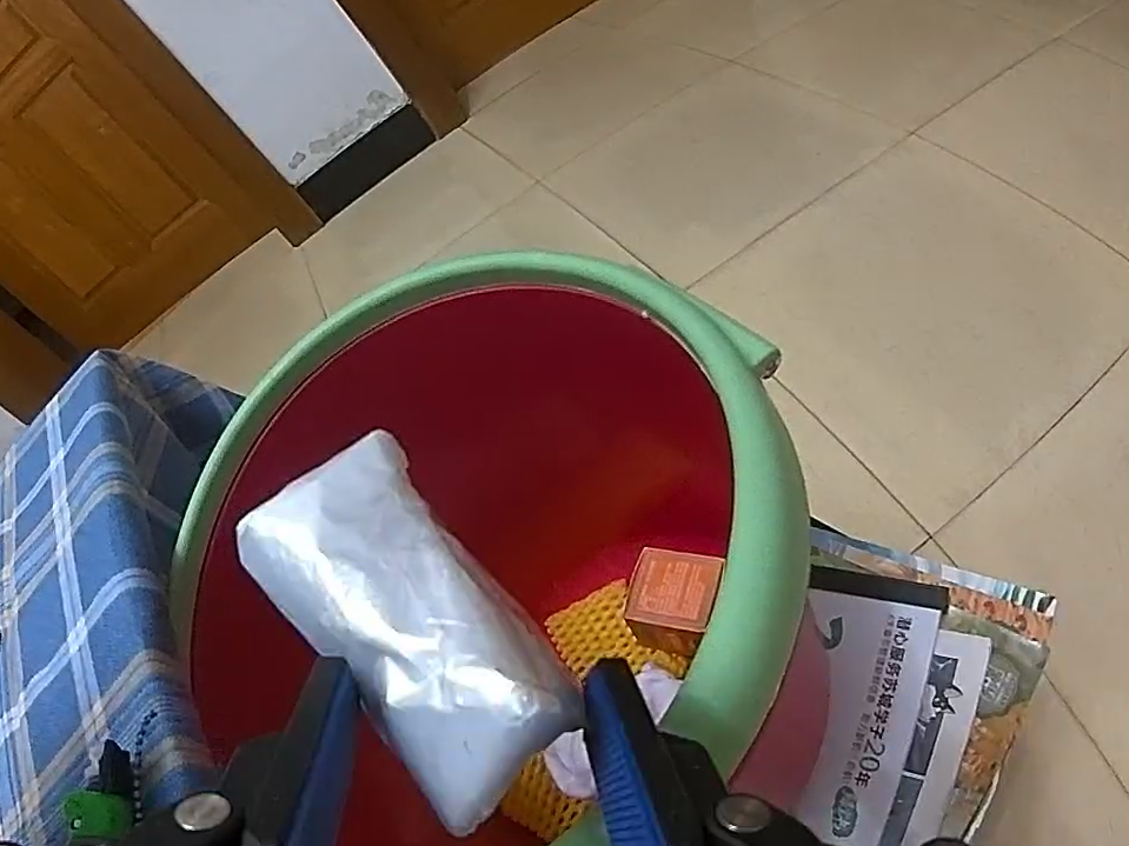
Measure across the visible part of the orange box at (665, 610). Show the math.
Real size ≈ 5.4 cm
Opposite edges: (656, 648), (682, 551)
Apparent size = √((682 - 656)² + (648 - 551)²) = 100 px
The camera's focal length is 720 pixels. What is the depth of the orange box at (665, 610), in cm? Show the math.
Distance from the camera = focal length · real size / apparent size = 720 · 5.4 / 100 = 38.9 cm
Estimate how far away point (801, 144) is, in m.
0.98
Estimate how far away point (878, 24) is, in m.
1.05
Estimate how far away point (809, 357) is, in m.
0.79
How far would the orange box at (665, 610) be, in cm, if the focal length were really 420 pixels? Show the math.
Distance from the camera = focal length · real size / apparent size = 420 · 5.4 / 100 = 22.7 cm
